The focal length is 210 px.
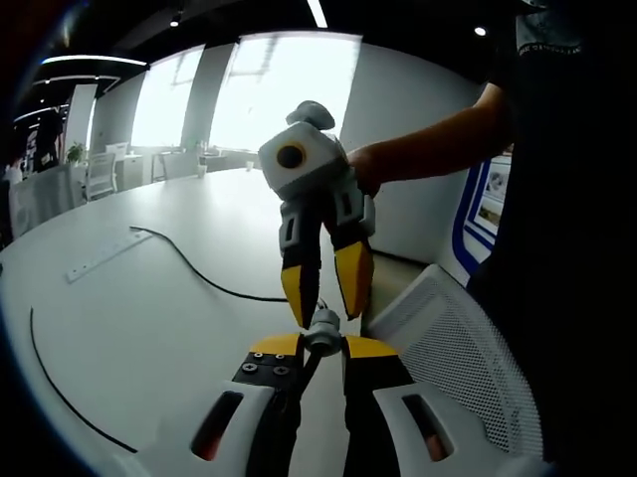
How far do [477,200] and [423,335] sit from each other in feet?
6.282

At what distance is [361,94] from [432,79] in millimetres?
888

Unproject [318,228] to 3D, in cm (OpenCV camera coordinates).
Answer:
(-0.4, -1.2, 20.1)

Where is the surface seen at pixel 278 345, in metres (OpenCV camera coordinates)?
(-0.021, 0.051, 0.093)

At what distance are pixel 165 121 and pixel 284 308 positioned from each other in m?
4.330

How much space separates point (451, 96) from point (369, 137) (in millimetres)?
1157

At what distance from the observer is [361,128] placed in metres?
2.070

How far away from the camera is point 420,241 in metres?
2.320

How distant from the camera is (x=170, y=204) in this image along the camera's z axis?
2.242ft

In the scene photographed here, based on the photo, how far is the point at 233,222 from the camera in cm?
65.3

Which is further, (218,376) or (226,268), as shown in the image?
(226,268)

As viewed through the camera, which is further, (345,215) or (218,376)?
(218,376)

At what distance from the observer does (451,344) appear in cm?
19.9

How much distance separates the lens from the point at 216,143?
265.7 centimetres

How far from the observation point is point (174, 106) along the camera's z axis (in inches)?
98.54

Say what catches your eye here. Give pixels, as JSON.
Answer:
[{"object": "dark cable", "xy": [310, 371]}]

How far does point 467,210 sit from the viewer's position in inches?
67.55
